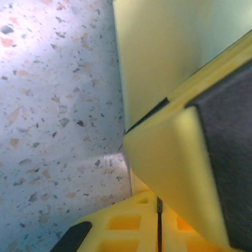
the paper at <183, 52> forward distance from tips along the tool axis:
35 millimeters
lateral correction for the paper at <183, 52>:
right
